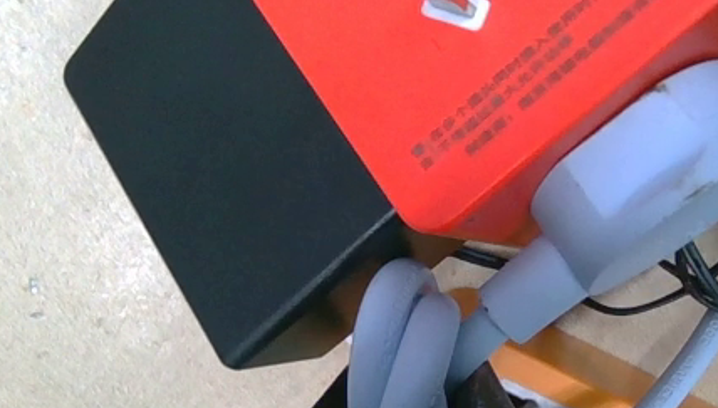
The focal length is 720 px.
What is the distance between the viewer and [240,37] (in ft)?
0.408

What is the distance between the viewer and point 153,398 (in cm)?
19.9

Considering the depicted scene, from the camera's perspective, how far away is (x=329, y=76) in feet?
0.334

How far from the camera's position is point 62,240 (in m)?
0.189

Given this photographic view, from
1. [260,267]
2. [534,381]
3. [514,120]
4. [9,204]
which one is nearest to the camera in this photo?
[514,120]

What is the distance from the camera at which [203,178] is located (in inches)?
4.94

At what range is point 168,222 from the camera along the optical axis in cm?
12.9

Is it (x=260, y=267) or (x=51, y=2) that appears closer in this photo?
(x=260, y=267)

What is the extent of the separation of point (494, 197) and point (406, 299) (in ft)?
0.071

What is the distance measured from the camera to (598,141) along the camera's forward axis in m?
0.091

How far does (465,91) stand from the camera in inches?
3.67

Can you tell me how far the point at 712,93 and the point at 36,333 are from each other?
173mm

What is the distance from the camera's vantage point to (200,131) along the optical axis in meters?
0.126

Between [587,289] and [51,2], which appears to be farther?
[51,2]

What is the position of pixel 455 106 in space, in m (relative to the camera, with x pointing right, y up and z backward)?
(0.013, 0.013, -0.094)

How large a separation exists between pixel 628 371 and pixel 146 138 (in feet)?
0.428

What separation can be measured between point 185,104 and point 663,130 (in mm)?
79

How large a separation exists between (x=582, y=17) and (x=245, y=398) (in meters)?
0.147

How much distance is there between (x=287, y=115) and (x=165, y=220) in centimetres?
2.9

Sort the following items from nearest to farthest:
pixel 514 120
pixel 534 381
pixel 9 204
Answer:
1. pixel 514 120
2. pixel 534 381
3. pixel 9 204

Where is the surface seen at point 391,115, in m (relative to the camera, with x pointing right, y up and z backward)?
(0.005, 0.012, -0.098)

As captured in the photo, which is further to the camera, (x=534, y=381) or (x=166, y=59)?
(x=534, y=381)

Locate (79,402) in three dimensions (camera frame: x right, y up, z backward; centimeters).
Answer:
(-7.3, -5.3, -20.0)
